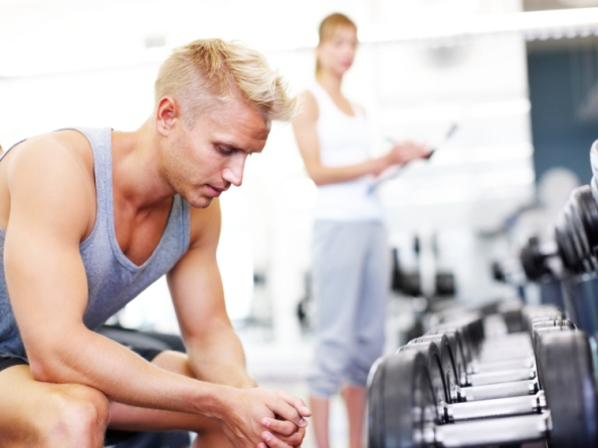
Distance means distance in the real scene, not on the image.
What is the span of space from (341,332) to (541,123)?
7212 mm

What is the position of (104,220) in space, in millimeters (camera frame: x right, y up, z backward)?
(-367, 7, -1306)

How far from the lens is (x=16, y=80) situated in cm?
446

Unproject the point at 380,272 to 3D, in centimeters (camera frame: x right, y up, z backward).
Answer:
(27, -16, -231)

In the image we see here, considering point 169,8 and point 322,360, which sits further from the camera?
point 169,8

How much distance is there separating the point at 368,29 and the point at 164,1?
169cm

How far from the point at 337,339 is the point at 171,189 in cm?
95

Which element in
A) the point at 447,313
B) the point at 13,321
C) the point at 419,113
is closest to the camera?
the point at 13,321

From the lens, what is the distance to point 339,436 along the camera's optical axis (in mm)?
2861

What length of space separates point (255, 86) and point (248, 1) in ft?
12.7

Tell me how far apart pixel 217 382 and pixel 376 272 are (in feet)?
3.18

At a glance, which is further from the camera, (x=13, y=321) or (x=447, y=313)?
(x=447, y=313)

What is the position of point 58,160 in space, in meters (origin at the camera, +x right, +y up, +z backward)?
(-0.42, 0.11, -1.22)

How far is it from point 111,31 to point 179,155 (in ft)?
12.5

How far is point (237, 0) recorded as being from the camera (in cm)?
499

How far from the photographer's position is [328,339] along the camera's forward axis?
2178 mm

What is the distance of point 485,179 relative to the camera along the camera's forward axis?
7.55 m

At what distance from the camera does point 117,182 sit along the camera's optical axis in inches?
54.4

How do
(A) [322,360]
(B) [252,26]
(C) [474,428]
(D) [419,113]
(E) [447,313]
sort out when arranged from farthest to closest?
(D) [419,113]
(B) [252,26]
(E) [447,313]
(A) [322,360]
(C) [474,428]

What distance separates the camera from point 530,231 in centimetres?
628

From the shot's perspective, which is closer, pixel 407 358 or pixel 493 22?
pixel 407 358

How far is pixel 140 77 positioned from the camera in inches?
216

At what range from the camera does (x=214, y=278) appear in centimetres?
156
